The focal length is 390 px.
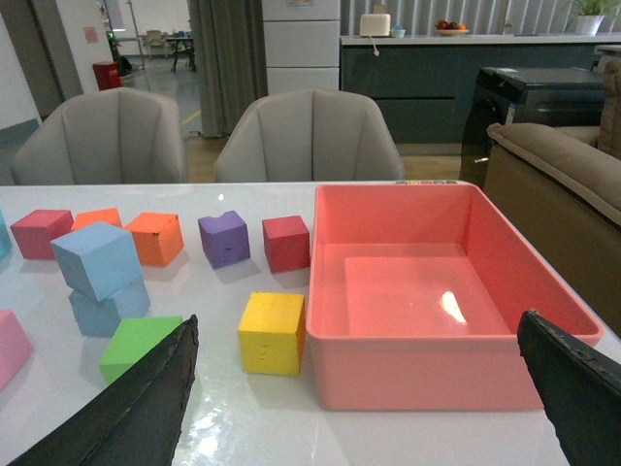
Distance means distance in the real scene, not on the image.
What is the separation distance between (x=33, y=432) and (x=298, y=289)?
12.75 inches

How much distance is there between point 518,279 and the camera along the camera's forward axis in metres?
0.446

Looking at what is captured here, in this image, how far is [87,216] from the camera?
607 mm

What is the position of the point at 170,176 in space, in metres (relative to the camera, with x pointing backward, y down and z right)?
(-1.012, -0.161, -0.370)

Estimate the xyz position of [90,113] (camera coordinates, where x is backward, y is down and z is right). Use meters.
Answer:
(-1.077, -0.350, -0.620)

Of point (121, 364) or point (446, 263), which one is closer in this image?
point (121, 364)

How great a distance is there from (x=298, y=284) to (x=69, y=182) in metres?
0.876

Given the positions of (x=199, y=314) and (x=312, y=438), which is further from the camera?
(x=199, y=314)

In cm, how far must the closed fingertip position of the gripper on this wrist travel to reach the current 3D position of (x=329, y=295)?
43.2

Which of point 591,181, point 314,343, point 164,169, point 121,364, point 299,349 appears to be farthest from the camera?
point 591,181

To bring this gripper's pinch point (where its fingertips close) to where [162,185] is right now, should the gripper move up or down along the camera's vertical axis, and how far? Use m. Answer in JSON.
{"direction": "up", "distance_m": 0.142}

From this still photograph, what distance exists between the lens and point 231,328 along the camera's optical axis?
0.477 m

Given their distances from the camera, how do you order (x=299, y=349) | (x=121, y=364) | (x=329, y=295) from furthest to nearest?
1. (x=329, y=295)
2. (x=299, y=349)
3. (x=121, y=364)

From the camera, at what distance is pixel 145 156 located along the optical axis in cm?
106.6

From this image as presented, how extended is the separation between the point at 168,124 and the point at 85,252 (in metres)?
0.732

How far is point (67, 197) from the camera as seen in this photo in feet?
2.777

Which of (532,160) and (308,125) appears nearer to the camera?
(308,125)

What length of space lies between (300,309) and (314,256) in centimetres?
5.7

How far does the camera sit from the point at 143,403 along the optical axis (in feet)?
0.239

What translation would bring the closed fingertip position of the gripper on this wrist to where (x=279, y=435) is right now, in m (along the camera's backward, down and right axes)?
(-0.255, 0.160, -0.037)

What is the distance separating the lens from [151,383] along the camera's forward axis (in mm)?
75

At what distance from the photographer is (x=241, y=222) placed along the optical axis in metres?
0.579

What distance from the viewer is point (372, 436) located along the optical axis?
1.159ft

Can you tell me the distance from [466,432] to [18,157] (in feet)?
3.986

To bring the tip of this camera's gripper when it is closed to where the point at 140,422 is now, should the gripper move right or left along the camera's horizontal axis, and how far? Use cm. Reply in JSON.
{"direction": "left", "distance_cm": 4.0}

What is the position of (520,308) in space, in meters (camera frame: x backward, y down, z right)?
(-0.438, 0.081, 0.239)

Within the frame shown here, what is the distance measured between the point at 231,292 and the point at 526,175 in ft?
4.433
